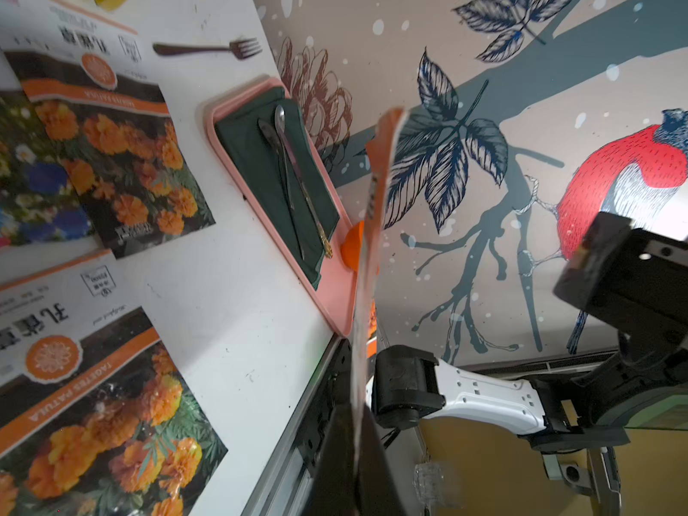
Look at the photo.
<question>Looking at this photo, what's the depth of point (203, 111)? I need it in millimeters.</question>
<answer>333 millimeters</answer>
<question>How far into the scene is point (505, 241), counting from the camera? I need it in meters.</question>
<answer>0.603 meters</answer>
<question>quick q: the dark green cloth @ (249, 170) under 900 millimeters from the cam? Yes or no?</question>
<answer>yes</answer>
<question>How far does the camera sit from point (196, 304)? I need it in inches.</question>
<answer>10.4 inches</answer>
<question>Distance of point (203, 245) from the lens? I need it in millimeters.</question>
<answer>285 millimeters</answer>
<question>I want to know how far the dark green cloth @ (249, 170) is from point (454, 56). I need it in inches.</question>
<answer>17.3 inches</answer>
